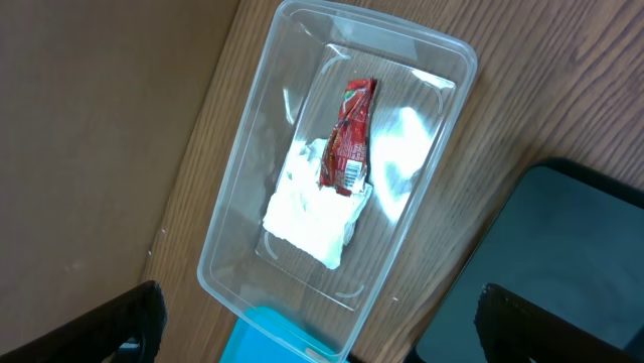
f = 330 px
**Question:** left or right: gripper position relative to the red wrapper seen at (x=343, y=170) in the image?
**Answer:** left

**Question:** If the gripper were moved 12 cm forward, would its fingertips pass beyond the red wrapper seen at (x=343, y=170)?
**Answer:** nope

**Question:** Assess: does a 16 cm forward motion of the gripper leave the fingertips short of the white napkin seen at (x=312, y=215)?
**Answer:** yep

